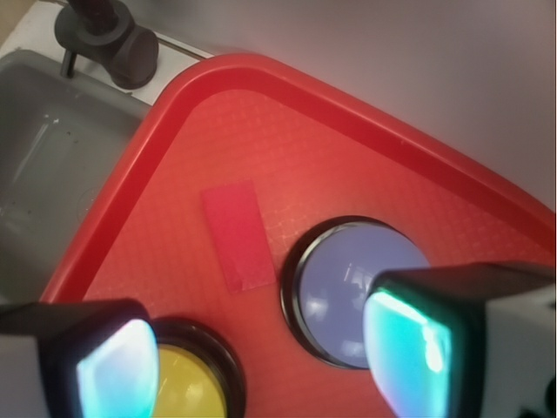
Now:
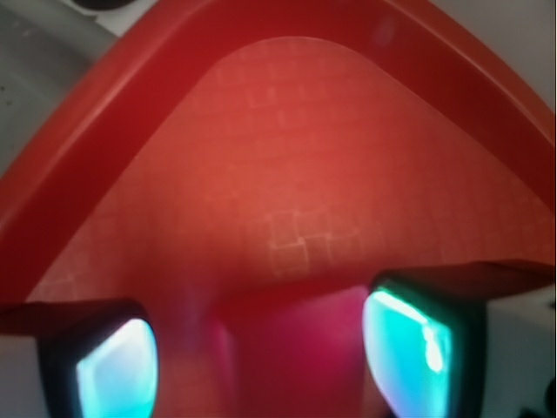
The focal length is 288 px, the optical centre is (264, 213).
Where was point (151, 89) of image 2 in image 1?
[169, 128]
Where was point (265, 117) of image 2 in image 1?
[220, 133]
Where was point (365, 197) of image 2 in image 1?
[270, 162]
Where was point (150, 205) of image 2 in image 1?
[174, 178]
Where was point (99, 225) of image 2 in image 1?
[153, 190]
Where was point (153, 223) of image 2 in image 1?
[176, 186]
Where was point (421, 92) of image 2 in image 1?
[293, 110]
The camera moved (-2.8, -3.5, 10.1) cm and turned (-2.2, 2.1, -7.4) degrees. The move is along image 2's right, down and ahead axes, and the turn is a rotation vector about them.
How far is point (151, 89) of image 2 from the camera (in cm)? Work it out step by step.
Match in image 1: (169, 128)
Lens distortion: small
With the camera's turn undone = (169, 128) rotated by (2.2, -2.1, 7.4) degrees = (169, 102)
Shift in x = 169 − 151 = 18 px
Pixels from centre = 169 − 264 = -95 px
Depth = (focal length × move right − pixels from centre × move ahead) / shift = (288 × (-2.8) − (-95) × 10.1) / 18 = (-806.4 − (-959.5)) / 18 = 153.1 / 18 = 8.5 cm
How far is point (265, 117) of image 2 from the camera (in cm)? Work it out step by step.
Match in image 1: (220, 133)
Lens distortion: small
With the camera's turn undone = (220, 133) rotated by (2.2, -2.1, 7.4) degrees = (220, 115)
Shift in x = 220 − 265 = -45 px
Pixels from centre = 220 − 264 = -44 px
Depth = (focal length × move right − pixels from centre × move ahead) / shift = (288 × (-2.8) − (-44) × 10.1) / (-45) = (-806.4 − (-444.4)) / (-45) = -362 / (-45) = 8.0 cm
